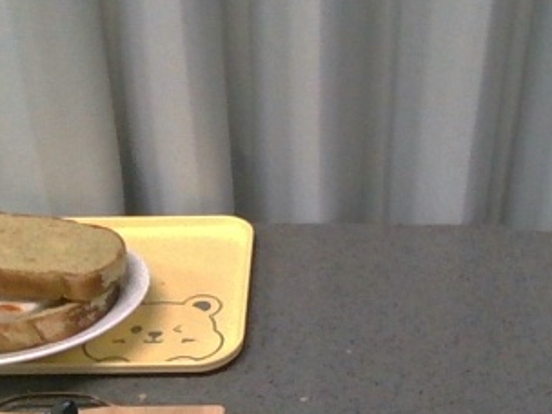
> Tell me if point 20,258 is beyond 41cm from the camera.
A: Yes
B: No
A
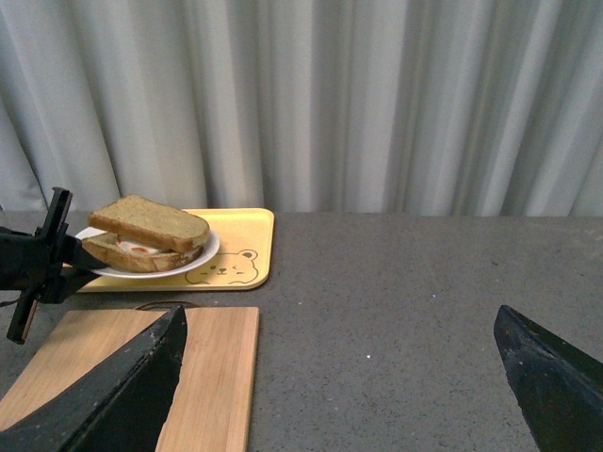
> Tell me if point 476,37 is beyond 20cm from the camera.
A: Yes
B: No
A
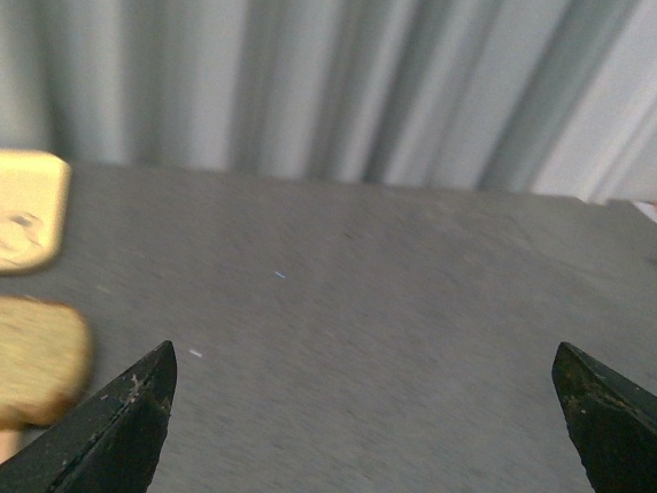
> Tell me if point 128,122 is beyond 100cm from the camera.
A: Yes
B: No
B
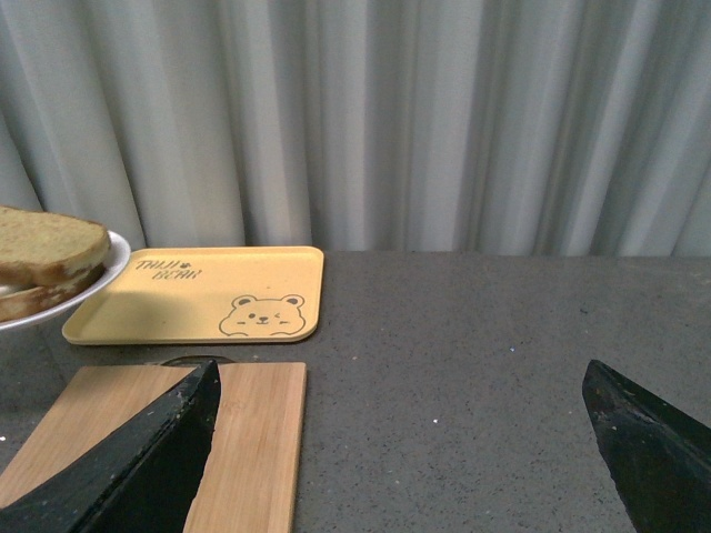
> Tell me if point 71,70 is beyond 80cm from the camera.
A: No
B: Yes
A
